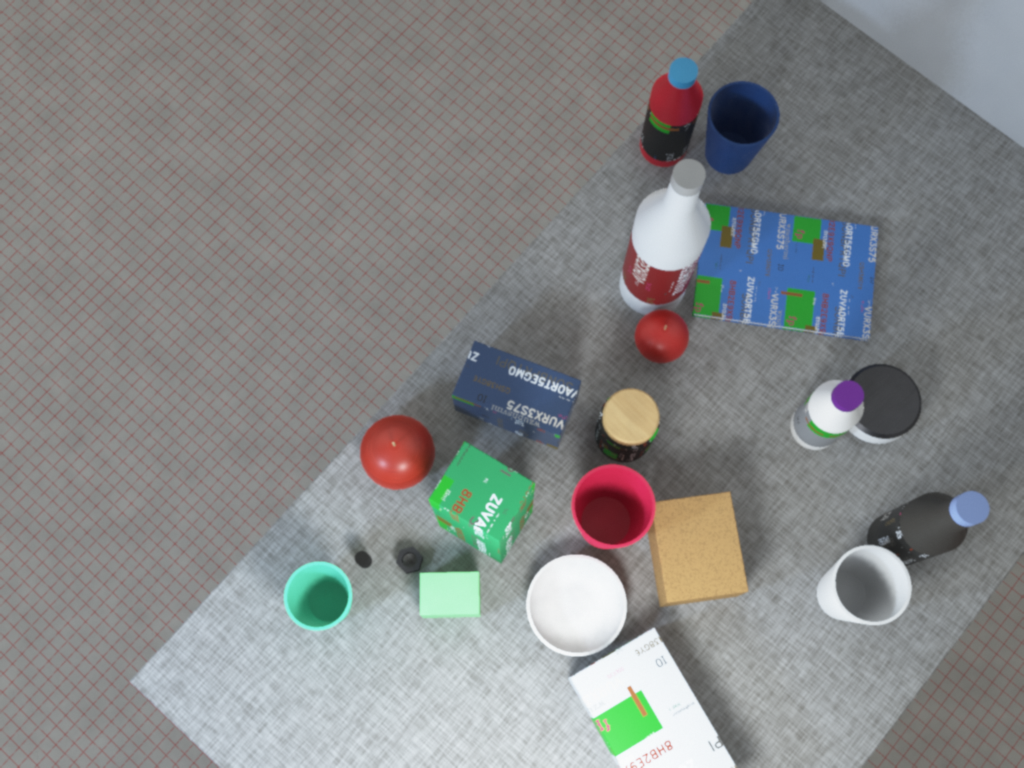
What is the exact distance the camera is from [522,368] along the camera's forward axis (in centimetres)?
128.3

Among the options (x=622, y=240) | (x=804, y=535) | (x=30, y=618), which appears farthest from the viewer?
(x=30, y=618)

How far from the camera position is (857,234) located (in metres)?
1.389

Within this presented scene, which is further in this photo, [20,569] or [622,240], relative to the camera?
[20,569]

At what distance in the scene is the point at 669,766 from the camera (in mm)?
1190

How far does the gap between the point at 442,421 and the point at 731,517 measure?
1.100 ft

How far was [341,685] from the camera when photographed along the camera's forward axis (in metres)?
1.270

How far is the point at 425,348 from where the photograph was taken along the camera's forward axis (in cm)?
218.8

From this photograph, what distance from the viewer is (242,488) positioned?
6.965ft

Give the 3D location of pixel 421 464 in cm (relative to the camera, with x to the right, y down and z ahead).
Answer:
(-9.6, 8.5, 126.9)

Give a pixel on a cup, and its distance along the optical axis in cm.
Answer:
(865, 587), 128.9 cm

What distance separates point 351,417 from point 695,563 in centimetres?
104.4

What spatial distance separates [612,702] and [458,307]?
112.2cm

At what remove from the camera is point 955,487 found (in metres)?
1.323

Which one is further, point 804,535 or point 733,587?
point 804,535

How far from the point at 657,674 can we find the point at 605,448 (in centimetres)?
24.4

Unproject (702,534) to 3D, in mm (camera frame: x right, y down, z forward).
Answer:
(198, 156, 1243)

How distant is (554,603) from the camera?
50.68 inches
